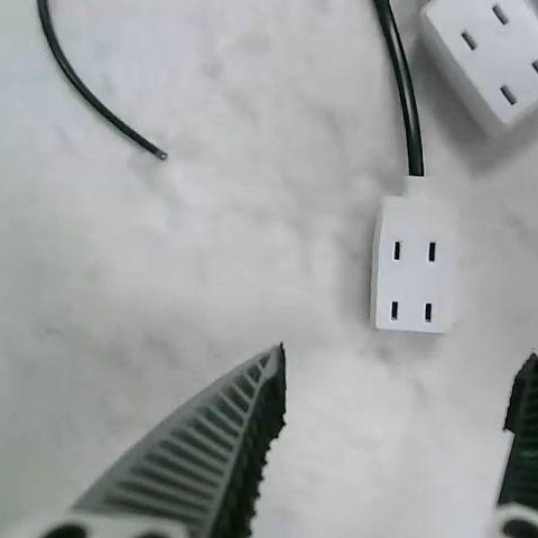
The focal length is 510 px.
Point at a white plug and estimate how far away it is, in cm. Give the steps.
Pixel: (416, 234)
Opposite edges: (410, 330), (417, 198)
Apparent size = sqrt((417 - 410)^2 + (330 - 198)^2) = 132 px
Actual size: about 4.7 cm
Distance from the camera = focal length * actual size / apparent size = 510 * 4.7 / 132 = 18.2 cm
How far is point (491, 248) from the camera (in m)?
0.178
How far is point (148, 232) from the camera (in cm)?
19.1
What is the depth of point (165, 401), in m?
0.205
